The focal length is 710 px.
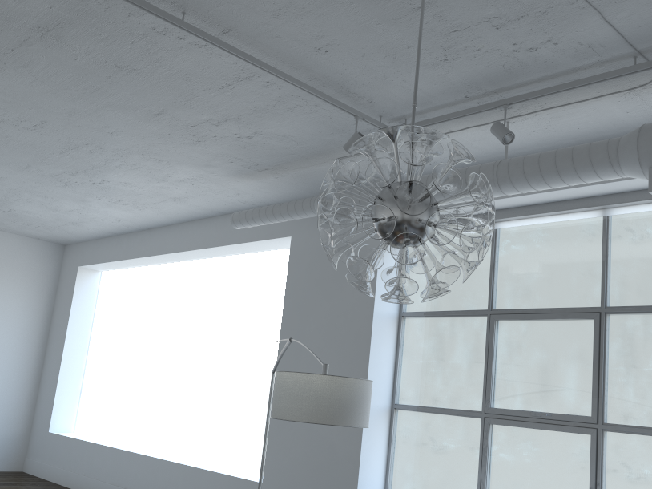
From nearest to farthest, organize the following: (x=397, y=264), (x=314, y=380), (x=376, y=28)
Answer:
1. (x=397, y=264)
2. (x=314, y=380)
3. (x=376, y=28)

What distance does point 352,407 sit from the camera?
2.95 meters

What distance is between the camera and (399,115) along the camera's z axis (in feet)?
15.2

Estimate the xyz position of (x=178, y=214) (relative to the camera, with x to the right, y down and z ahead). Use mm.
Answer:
(-1641, -333, 7959)

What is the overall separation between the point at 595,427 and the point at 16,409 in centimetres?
815

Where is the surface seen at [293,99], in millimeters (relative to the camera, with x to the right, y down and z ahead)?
(-207, -928, 4582)

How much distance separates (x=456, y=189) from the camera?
6.51 feet

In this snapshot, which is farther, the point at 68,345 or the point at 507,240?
the point at 507,240

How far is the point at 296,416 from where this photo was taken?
9.59 feet

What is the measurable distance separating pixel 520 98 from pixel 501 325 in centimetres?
1349

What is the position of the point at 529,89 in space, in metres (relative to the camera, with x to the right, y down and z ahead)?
(1.17, -0.89, 4.07)

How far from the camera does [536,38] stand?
139 inches

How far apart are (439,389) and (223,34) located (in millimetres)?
12879

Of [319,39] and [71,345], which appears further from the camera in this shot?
[71,345]

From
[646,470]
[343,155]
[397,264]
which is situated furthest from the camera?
[646,470]

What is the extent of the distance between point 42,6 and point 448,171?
9.04ft

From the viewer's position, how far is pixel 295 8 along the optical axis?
11.5 feet

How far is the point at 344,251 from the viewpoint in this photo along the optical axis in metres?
2.19

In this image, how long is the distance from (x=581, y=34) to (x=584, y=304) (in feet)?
53.0

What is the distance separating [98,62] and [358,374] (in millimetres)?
3081

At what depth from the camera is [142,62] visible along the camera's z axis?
169 inches

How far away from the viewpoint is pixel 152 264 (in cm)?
927

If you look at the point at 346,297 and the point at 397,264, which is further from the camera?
the point at 346,297
